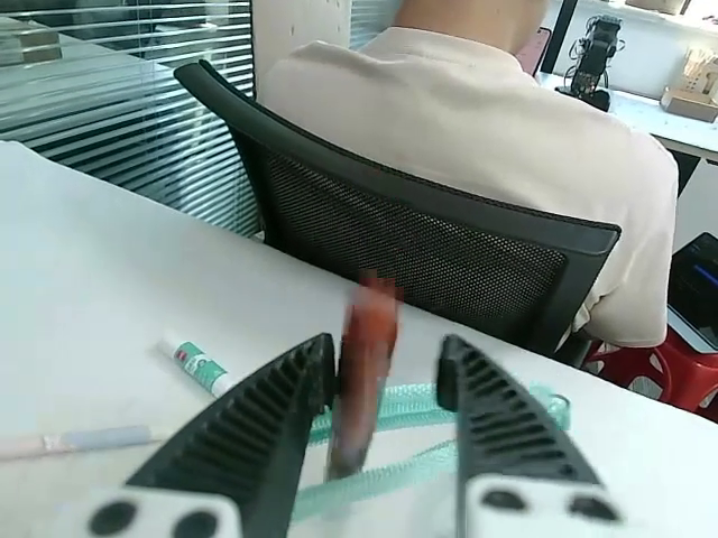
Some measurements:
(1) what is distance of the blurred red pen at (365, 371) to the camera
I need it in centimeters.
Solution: 13.0 centimeters.
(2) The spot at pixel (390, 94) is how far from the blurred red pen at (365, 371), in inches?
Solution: 15.1 inches.
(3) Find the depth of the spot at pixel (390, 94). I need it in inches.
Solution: 18.4 inches.
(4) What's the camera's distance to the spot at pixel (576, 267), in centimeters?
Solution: 42.1 centimeters.
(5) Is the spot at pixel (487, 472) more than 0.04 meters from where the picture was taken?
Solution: Yes.
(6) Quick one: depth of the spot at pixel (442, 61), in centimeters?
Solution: 46.7 centimeters.
